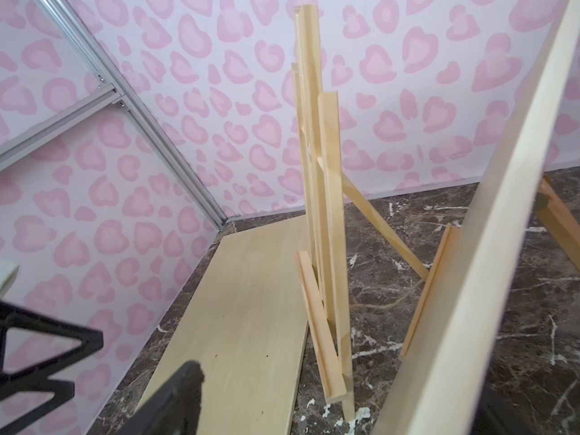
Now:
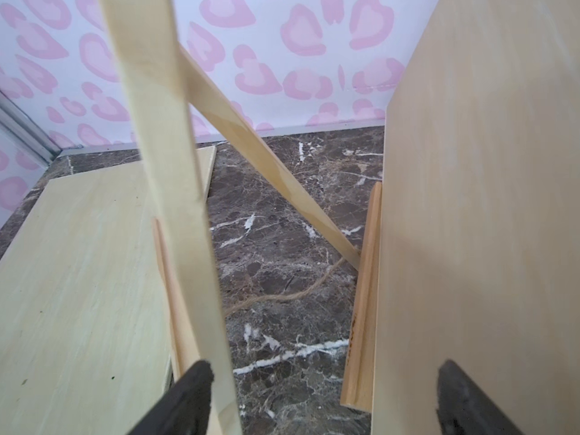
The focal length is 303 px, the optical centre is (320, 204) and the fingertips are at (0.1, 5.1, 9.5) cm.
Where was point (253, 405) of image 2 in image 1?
[358, 380]
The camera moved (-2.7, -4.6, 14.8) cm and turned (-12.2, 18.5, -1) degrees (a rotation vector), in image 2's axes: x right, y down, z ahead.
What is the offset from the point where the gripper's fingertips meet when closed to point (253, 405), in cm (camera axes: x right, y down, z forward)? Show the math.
In image 1: (358, 380)
Lens distortion: small
Without the rotation = (358, 380) rotated by (12.2, -18.5, 1) degrees = (258, 303)
Disparity in y = 303 - 405 = -102 px
Pixels from centre = 303 - 204 = 99 px
Depth = (focal length * move down - pixels from centre * move ahead) / disparity = (303 * (-4.6) - 99 * 14.8) / (-102) = (-1393.8 - 1465.2) / (-102) = -2859 / (-102) = 28.0 cm
Right of the camera ≈ -6.1 cm
Down from the camera ≈ 17.3 cm
Offset = (right, down, depth) - fingertips = (-6.1, 17.3, 28.0) - (0.1, 5.1, 9.5) = (-6.2, 12.2, 18.5) cm
Between the fingers? no
